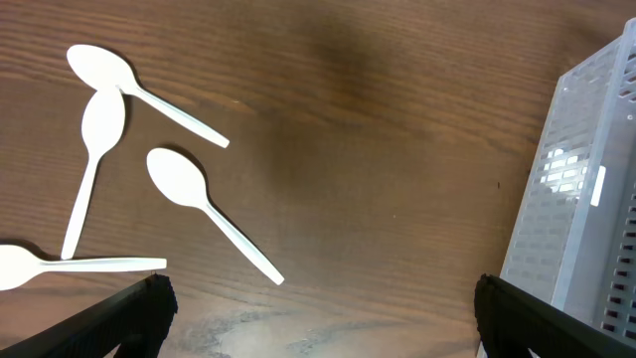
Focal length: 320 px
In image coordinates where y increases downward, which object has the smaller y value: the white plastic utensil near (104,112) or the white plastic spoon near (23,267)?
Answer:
the white plastic utensil
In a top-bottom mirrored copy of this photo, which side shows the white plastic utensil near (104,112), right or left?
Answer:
left
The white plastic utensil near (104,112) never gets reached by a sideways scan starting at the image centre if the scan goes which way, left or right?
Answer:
right
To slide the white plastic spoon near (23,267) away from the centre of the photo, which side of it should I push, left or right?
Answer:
right
